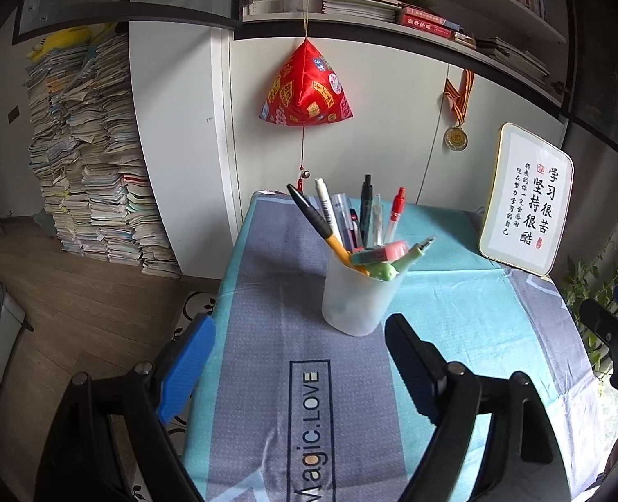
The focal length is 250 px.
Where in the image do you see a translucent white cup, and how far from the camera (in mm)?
(357,300), 213 mm

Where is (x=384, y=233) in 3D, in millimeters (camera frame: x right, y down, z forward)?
(73, -17, 236)

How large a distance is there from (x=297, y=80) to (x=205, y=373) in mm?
466

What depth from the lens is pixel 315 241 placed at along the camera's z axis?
36.3cm

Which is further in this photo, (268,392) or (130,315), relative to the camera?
(130,315)

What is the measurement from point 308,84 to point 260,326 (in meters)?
0.40

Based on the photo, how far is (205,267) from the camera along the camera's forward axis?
2.745 feet

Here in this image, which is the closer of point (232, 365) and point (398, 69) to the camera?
point (232, 365)

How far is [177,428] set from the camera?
1.707ft

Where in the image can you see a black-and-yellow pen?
[318,224]

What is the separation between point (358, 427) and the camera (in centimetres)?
18.1

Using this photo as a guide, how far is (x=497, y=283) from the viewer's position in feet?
1.03

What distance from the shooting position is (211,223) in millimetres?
699

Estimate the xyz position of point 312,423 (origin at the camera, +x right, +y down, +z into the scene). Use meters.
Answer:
(0.004, 0.151, 0.183)

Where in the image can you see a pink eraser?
(380,251)

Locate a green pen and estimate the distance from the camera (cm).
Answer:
(408, 257), 18.6 cm

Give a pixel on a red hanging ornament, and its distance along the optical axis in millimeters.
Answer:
(306, 85), 375 millimeters

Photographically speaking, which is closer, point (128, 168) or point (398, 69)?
point (398, 69)

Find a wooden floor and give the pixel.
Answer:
(77,302)

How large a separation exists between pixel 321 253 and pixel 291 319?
0.371 ft

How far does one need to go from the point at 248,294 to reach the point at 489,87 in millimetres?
749

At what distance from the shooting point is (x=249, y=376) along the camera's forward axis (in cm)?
21.2

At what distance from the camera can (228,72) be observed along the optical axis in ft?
1.51
